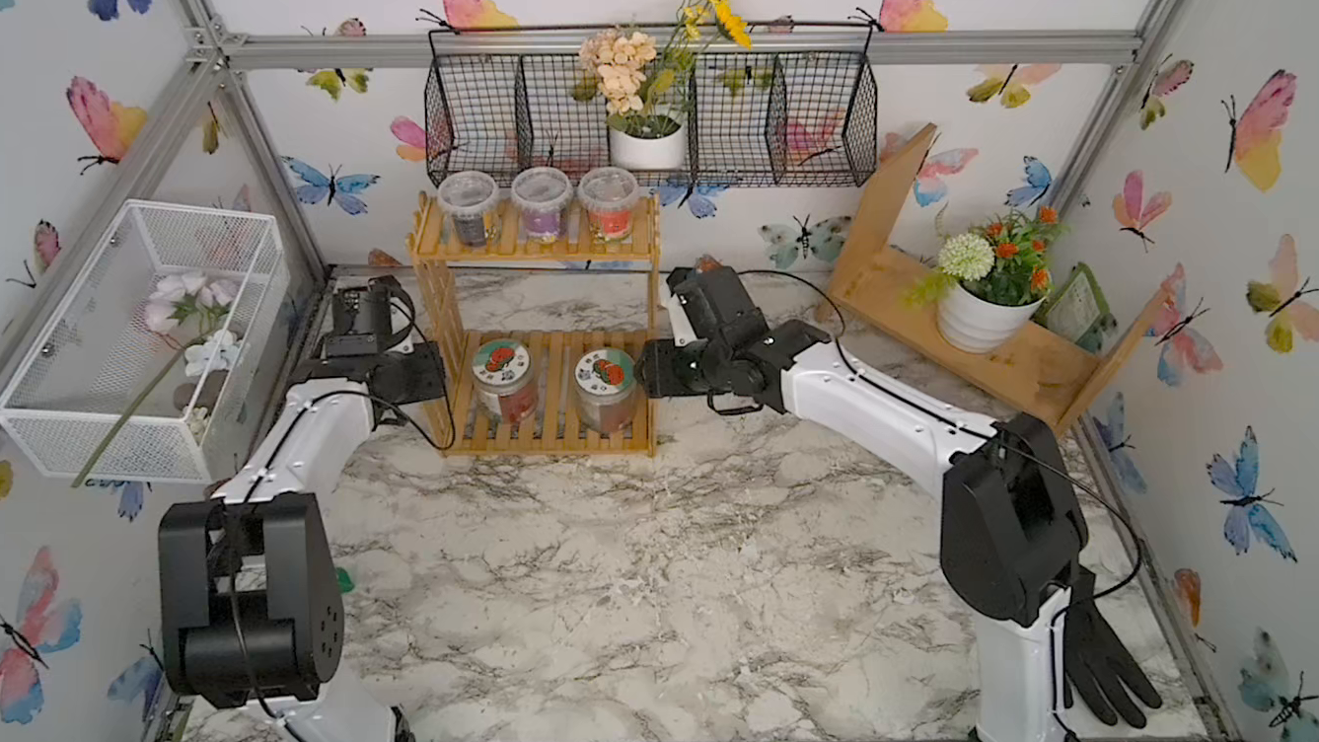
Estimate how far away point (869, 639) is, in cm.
86.1
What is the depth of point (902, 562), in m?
0.92
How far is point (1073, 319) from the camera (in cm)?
113.5
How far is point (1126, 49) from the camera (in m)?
0.96
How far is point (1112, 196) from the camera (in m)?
1.05
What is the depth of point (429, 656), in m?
0.85
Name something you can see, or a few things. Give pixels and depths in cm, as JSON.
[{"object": "clear tub red seeds", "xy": [604, 191], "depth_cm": 84.7}, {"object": "white pot orange flowers", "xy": [988, 287], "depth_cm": 98.4}, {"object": "tilted wooden corner shelf", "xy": [1047, 377], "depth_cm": 100.5}, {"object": "white pot beige flowers", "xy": [646, 88], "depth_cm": 87.9}, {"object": "green seed packet", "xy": [1080, 312], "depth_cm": 111.9}, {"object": "black rubber glove", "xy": [1115, 683], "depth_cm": 82.2}]
